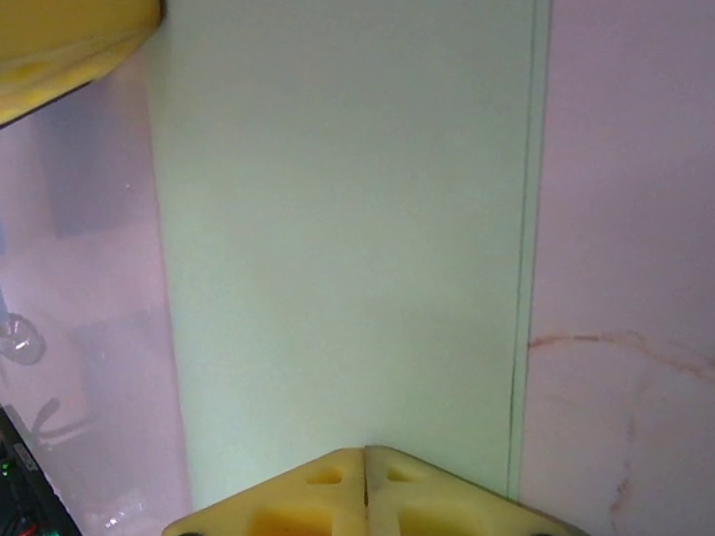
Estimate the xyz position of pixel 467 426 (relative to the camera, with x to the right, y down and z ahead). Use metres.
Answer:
(0.016, 0.023, 0.075)

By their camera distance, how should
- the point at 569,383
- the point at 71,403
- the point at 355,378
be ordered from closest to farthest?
1. the point at 569,383
2. the point at 355,378
3. the point at 71,403

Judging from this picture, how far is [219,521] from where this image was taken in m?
0.066

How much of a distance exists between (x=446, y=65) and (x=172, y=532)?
67mm

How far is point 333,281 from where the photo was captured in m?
0.090

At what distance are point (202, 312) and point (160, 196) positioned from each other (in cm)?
3.1

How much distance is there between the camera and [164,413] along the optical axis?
164 mm

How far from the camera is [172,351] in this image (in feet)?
0.487

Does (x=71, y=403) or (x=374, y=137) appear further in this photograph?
(x=71, y=403)

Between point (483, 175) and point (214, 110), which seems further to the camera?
point (214, 110)

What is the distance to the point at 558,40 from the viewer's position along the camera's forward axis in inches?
2.18

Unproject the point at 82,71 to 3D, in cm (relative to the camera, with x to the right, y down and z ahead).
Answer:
(-6.1, -4.4, 11.9)

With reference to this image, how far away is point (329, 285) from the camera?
9.1cm

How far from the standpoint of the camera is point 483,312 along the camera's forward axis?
6.9 centimetres

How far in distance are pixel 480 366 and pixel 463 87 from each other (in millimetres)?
36

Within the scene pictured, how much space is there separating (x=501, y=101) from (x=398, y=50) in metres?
0.017

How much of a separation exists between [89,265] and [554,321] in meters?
0.172

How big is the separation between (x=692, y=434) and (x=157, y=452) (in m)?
0.169

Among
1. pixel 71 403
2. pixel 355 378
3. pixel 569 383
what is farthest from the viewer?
pixel 71 403

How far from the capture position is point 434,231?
72 mm

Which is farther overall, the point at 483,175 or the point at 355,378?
the point at 355,378

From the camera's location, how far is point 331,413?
3.90 inches

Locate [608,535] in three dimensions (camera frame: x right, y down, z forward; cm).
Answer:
(3.1, 3.3, 6.3)
